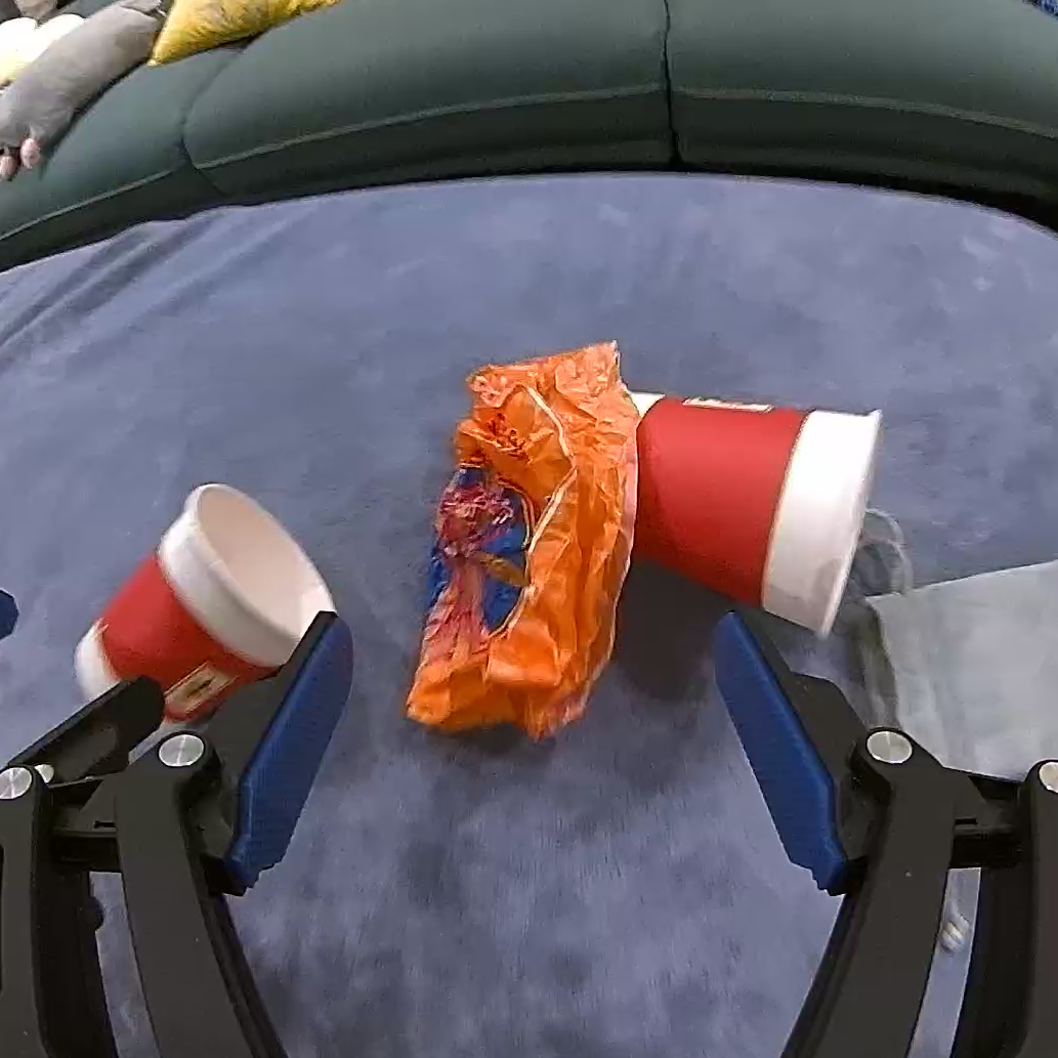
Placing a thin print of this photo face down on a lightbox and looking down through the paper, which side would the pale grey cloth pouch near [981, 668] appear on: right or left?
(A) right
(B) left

B

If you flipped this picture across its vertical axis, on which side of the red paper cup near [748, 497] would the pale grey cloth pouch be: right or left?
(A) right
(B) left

B

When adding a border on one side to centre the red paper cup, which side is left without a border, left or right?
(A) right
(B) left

B

